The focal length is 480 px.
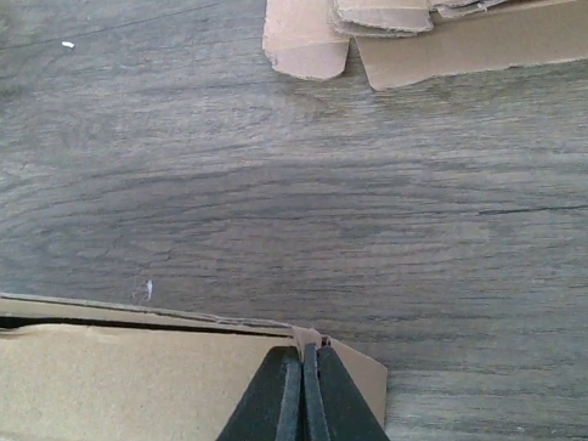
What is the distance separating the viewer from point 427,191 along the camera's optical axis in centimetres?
25.6

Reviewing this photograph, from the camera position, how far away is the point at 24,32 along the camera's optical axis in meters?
0.404

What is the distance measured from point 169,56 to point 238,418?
0.328m

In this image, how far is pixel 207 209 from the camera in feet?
0.947

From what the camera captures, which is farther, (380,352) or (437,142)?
(437,142)

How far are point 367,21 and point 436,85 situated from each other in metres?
0.055

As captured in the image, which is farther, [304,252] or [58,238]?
[58,238]

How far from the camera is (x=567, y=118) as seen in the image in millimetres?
250

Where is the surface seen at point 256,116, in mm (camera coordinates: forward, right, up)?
(305, -24, 68)

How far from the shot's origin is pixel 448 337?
22.7cm

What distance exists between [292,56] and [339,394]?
0.859ft

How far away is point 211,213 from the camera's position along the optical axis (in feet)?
0.942

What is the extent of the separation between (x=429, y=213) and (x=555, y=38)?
119mm

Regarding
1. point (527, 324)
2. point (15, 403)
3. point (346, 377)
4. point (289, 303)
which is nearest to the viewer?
point (346, 377)

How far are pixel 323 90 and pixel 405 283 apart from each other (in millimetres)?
133

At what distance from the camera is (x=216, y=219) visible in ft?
0.932

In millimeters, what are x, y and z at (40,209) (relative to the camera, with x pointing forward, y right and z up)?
(324, -175, 8)

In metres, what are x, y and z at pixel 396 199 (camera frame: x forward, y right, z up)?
(0.259, 0.056, 0.011)

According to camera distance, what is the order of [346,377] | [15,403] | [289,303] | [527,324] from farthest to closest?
[289,303] > [527,324] > [15,403] > [346,377]

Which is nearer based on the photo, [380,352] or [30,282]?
[380,352]

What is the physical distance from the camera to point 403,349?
23.0 centimetres

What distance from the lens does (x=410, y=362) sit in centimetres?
22.7

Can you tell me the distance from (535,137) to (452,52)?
0.066 metres
